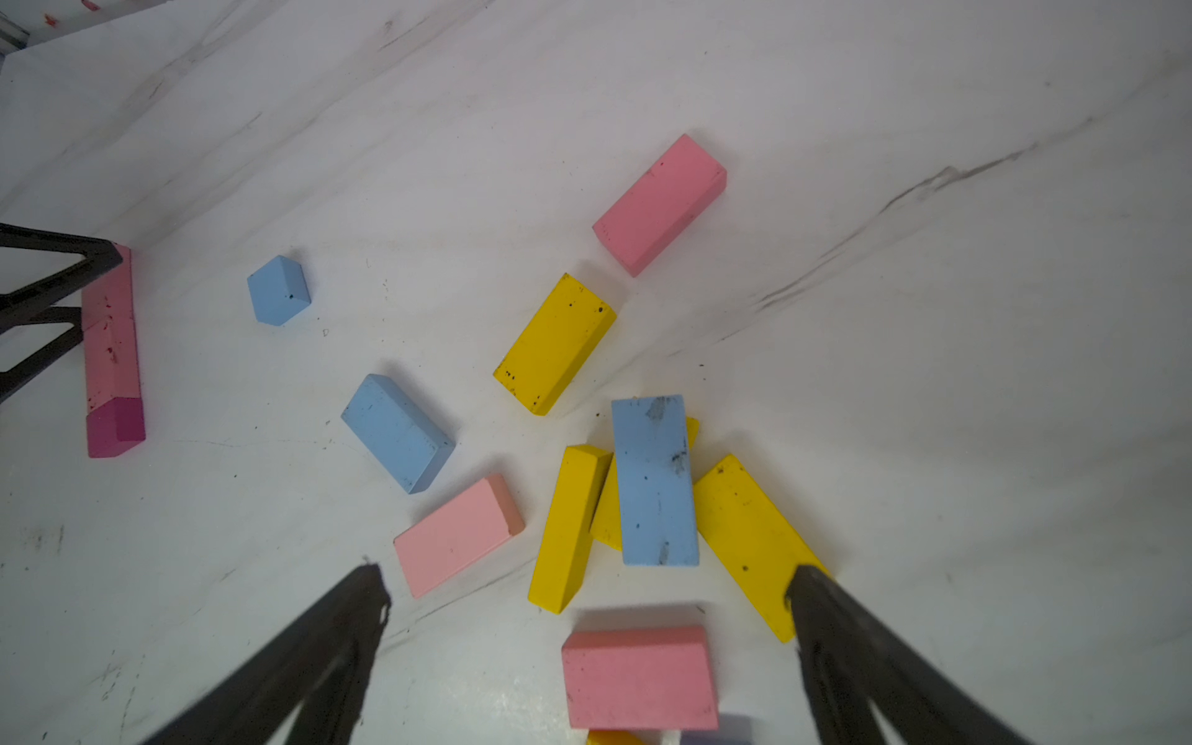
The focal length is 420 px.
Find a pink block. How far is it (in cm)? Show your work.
Pixel: (639, 678)
Endpoints: (564, 685), (711, 677)
Span in the image = √((711 - 564)² + (685 - 677)²) = 147 px
Actual span ≈ 6.0 cm
Distance = focal length · actual span / span in the image = 420 · 6.0 / 147 = 17.1 cm
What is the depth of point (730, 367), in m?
0.19
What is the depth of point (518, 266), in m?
0.23
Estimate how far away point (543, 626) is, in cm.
19.7
